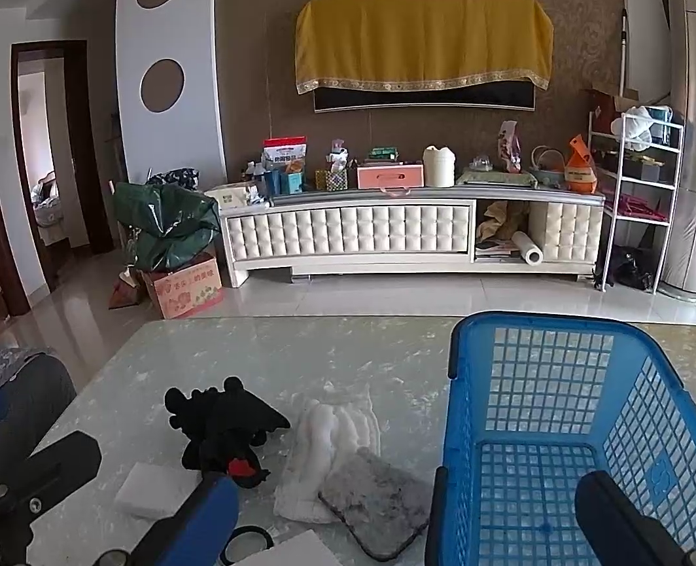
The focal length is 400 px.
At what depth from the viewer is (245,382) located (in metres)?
0.489

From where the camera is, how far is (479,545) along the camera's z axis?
0.247m

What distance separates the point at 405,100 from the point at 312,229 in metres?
0.724

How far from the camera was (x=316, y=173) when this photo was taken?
5.395 feet

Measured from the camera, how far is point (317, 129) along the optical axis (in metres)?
1.856

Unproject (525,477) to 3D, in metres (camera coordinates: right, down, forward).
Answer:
(0.155, 0.169, 0.298)

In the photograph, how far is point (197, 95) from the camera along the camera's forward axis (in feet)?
6.076

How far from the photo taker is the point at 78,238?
318.1 centimetres

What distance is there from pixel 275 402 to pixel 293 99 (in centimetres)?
173.8

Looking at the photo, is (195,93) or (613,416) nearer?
(613,416)

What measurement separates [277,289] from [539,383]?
156.6 cm

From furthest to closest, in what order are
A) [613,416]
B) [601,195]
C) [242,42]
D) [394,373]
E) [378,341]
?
[242,42] → [601,195] → [378,341] → [394,373] → [613,416]

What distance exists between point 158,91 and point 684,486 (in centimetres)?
243.6

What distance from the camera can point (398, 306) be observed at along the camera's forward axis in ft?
5.044

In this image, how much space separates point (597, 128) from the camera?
1.507 metres

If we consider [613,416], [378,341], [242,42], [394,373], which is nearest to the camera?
[613,416]

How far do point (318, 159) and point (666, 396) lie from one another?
1826mm

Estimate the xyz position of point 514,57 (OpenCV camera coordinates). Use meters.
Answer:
(0.685, -1.059, 1.503)

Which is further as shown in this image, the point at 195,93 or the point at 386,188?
the point at 195,93

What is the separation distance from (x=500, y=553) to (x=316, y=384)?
289 mm

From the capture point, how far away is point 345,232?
170.7 centimetres

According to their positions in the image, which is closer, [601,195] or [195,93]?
[601,195]

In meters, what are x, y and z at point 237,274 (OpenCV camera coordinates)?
(-0.524, -0.053, 1.866)
